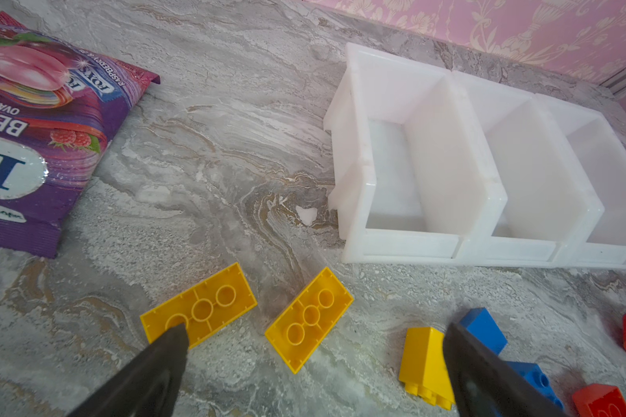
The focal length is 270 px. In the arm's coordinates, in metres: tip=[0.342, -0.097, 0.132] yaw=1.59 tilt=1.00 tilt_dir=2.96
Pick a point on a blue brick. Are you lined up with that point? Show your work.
Blue brick: at (477, 321)
Spot straight below the gripper: (268, 342)
Offset right in the picture ≈ 0.185 m
Offset up in the picture ≈ 0.012 m
Picture right, in the arm's axes = (cos(yaw), sin(yaw)) = (cos(1.59), sin(1.59)) = (-0.019, 1.000)
Picture up, in the arm's axes = (-sin(yaw), cos(yaw)) = (-1.000, -0.019)
Move = offset right × picture right + offset up × picture up = 0.185 × (-0.019, 1.000) + 0.012 × (-1.000, -0.019) = (-0.016, 0.185) m
Target = tip + move = (0.342, -0.097) + (-0.016, 0.185) = (0.326, 0.088) m
Distance to move = √((-0.016)² + 0.185²) = 0.186 m
Lined up (within 0.02 m)? 0.186 ≥ 0.02, so no
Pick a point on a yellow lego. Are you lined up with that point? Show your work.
Yellow lego: at (314, 312)
Spot straight below the gripper: (268, 342)
Offset right in the picture ≈ 0.033 m
Offset up in the picture ≈ 0.018 m
Picture right, in the arm's axes = (cos(yaw), sin(yaw)) = (cos(1.59), sin(1.59)) = (-0.019, 1.000)
Picture up, in the arm's axes = (-sin(yaw), cos(yaw)) = (-1.000, -0.019)
Move = offset right × picture right + offset up × picture up = 0.033 × (-0.019, 1.000) + 0.018 × (-1.000, -0.019) = (-0.019, 0.033) m
Target = tip + move = (0.342, -0.097) + (-0.019, 0.033) = (0.323, -0.064) m
Distance to move = √((-0.019)² + 0.033²) = 0.038 m
Lined up (within 0.02 m)? 0.038 ≥ 0.02, so no
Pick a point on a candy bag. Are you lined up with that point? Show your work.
Candy bag: at (39, 100)
Spot straight below the gripper: (268, 342)
Offset right in the picture ≈ -0.177 m
Offset up in the picture ≈ 0.143 m
Picture right, in the arm's axes = (cos(yaw), sin(yaw)) = (cos(1.59), sin(1.59)) = (-0.019, 1.000)
Picture up, in the arm's axes = (-sin(yaw), cos(yaw)) = (-1.000, -0.019)
Move = offset right × picture right + offset up × picture up = -0.177 × (-0.019, 1.000) + 0.143 × (-1.000, -0.019) = (-0.140, -0.180) m
Target = tip + move = (0.342, -0.097) + (-0.140, -0.180) = (0.202, -0.277) m
Distance to move = √((-0.140)² + (-0.180)²) = 0.228 m
Lined up (within 0.02 m)? 0.228 ≥ 0.02, so no
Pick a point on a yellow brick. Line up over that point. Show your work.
Yellow brick: at (424, 375)
Spot straight below the gripper: (268, 342)
Offset right in the picture ≈ 0.111 m
Offset up in the picture ≈ -0.021 m
Picture right, in the arm's axes = (cos(yaw), sin(yaw)) = (cos(1.59), sin(1.59)) = (-0.019, 1.000)
Picture up, in the arm's axes = (-sin(yaw), cos(yaw)) = (-1.000, -0.019)
Move = offset right × picture right + offset up × picture up = 0.111 × (-0.019, 1.000) + (-0.021) × (-1.000, -0.019) = (0.019, 0.111) m
Target = tip + move = (0.342, -0.097) + (0.019, 0.111) = (0.361, 0.014) m
Distance to move = √(0.019² + 0.111²) = 0.113 m
Lined up already (within 0.02 m)? 0.113 ≥ 0.02, so no
